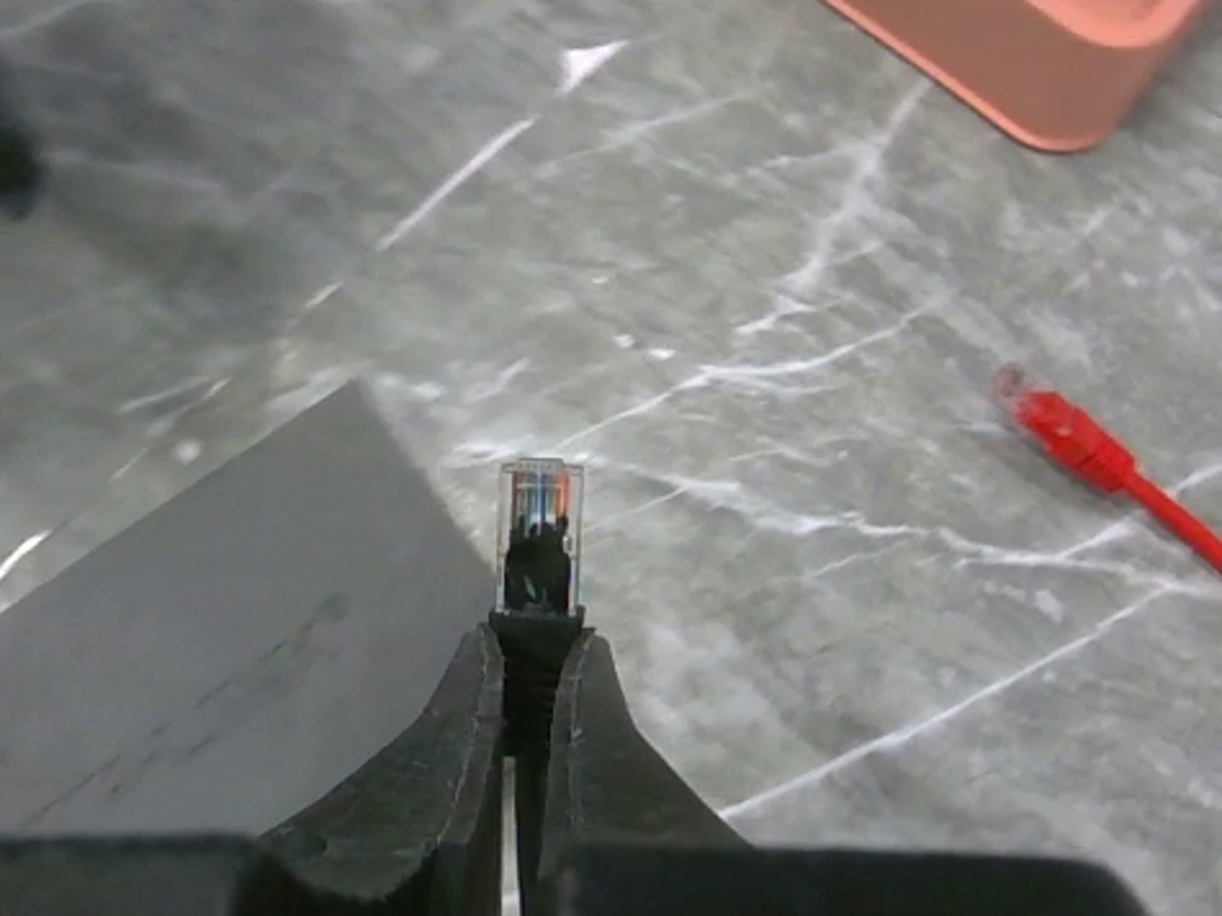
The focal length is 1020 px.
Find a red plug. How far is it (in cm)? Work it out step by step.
Position in the image: (1058, 423)
Edges: (999, 374), (1125, 484)
Span in the image = sqrt((1125 - 999)**2 + (484 - 374)**2) = 167 px
True span ~ 4.4 cm
Depth = focal length * true span / span in the image = 1020 * 4.4 / 167 = 26.9 cm
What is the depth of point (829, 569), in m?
0.264
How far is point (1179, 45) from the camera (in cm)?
30.4
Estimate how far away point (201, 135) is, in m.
0.292
